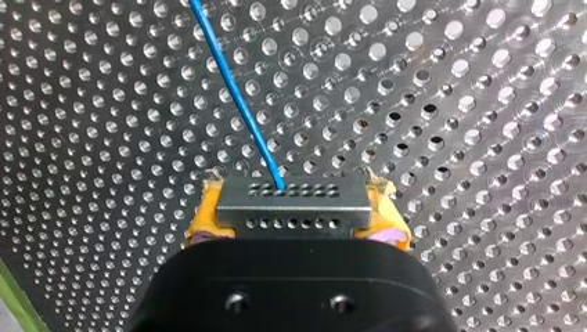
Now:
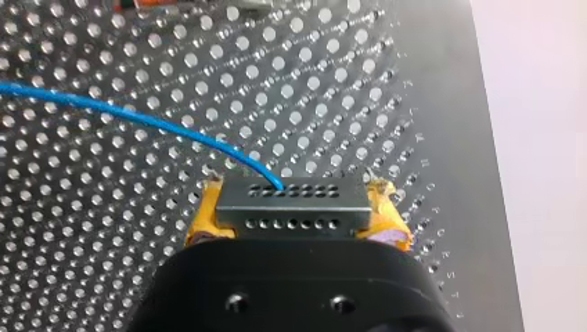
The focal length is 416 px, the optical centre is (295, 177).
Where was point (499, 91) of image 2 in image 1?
out of view
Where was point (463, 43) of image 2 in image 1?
out of view
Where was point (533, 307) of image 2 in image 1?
out of view
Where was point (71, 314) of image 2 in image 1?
hidden
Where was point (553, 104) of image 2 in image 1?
out of view
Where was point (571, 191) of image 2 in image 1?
out of view
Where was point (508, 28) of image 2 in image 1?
out of view
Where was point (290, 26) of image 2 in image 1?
out of view
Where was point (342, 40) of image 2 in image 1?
out of view
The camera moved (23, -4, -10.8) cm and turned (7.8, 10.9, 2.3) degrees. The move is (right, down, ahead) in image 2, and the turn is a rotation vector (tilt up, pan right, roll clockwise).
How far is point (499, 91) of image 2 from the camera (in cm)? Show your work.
Same point in image 1: out of view, so can't triangulate
Depth ≈ 33.2 cm
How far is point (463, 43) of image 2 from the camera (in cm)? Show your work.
Same point in image 1: out of view, so can't triangulate
Depth ≈ 30.6 cm
